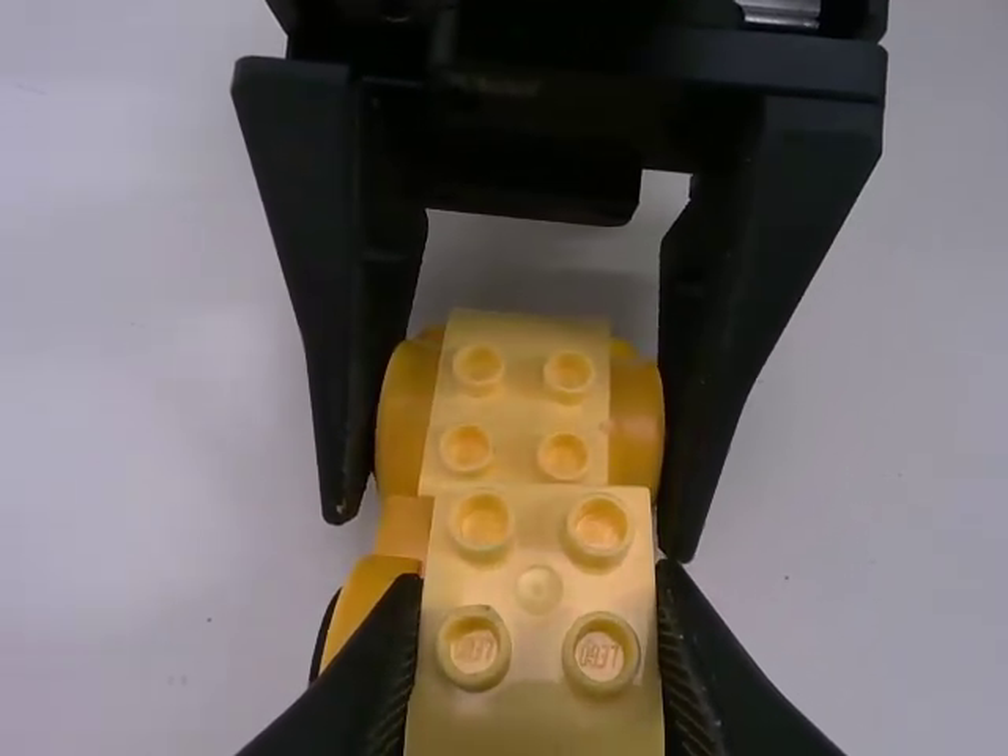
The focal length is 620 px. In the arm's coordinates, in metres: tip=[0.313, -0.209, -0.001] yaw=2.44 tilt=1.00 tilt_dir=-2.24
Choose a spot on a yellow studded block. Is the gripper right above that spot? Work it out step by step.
Yellow studded block: pixel (537, 660)
Spot straight below the gripper: (520, 607)
Gap right in the image ~ 0.003 m
Gap up in the image ~ -0.009 m
Image right, in the arm's axes = (cos(yaw), sin(yaw)) = (cos(2.44), sin(2.44)) = (-0.764, 0.645)
Image up, in the arm's axes = (-sin(yaw), cos(yaw)) = (-0.645, -0.764)
Move = gap right * image right + gap up * image up = 0.003 * (-0.764, 0.645) + (-0.009) * (-0.645, -0.764) = (0.004, 0.009) m
Goal = tip + move = (0.313, -0.209) + (0.004, 0.009) = (0.317, -0.200) m
Length of the move = sqrt(0.004**2 + 0.009**2) = 0.010 m
Lined up (within 0.02 m)? 0.010 < 0.02, so yes
